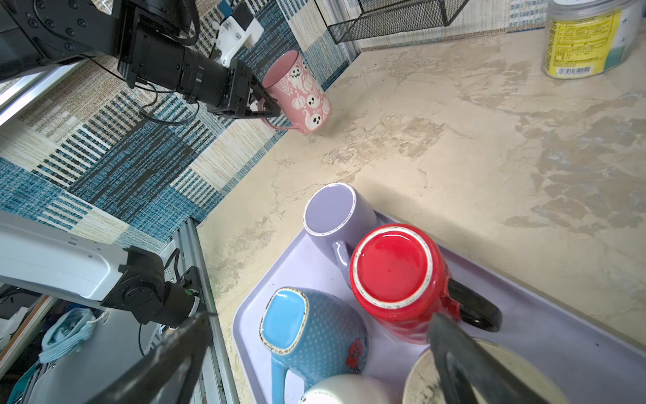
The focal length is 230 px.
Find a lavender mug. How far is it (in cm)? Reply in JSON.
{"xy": [339, 217], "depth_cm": 25.7}
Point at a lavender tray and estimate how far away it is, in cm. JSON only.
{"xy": [573, 355], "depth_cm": 17.3}
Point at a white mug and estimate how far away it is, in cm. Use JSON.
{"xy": [344, 389], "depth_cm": 16.0}
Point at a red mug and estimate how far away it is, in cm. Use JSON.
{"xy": [404, 288], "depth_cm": 18.1}
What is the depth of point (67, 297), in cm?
29.9
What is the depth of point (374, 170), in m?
0.397
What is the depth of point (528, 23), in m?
0.410
